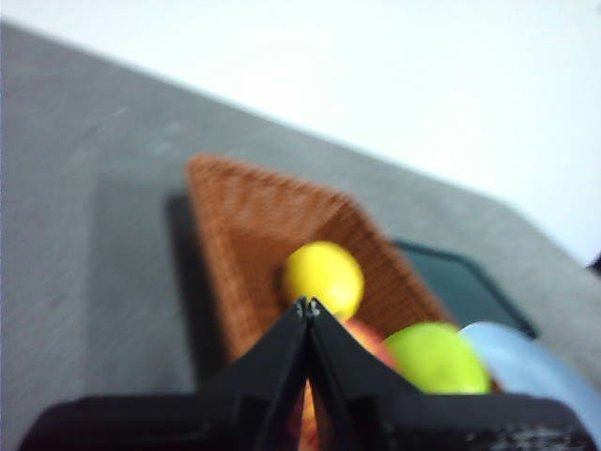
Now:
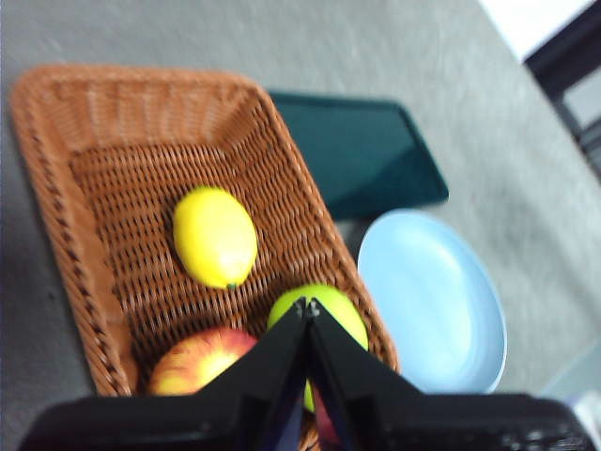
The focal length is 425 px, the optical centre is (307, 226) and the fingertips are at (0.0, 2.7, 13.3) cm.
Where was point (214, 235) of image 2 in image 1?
[324, 270]
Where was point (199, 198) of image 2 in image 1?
[310, 249]
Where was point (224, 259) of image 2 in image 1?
[333, 290]
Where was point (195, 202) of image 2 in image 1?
[307, 250]
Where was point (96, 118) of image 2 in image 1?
[230, 203]
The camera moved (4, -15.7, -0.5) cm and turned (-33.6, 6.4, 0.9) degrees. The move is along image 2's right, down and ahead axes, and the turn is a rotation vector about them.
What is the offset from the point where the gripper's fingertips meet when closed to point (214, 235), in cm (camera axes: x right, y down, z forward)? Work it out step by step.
In image 1: (324, 270)
Lens distortion: small
Without the rotation = (324, 270) rotated by (33.6, -6.4, -0.9) degrees = (273, 3)
Shift in y = 3 − 235 = -232 px
Pixels from centre = 3 − 226 = -223 px
Depth = (focal length × move down − pixels from centre × move ahead) ÷ shift = (425 × (-15.7) − (-223) × (-0.5)) ÷ (-232) = (-6672.5 − 111.5) ÷ (-232) = -6784 ÷ (-232) = 29.2 cm
Right of the camera = (x − centre x) × depth ÷ focal length = (214 − 307) × 29.2 ÷ 425 = -6.4 cm
Down from the camera = (y − centre y) × depth ÷ focal length = (235 − 226) × 29.2 ÷ 425 = 0.6 cm
Offset = (right, down, depth) − fingertips = (-6.4, 0.6, 29.2) − (0.0, 2.7, 13.3) = (-6.4, -2.1, 15.9) cm
Between the fingers? no
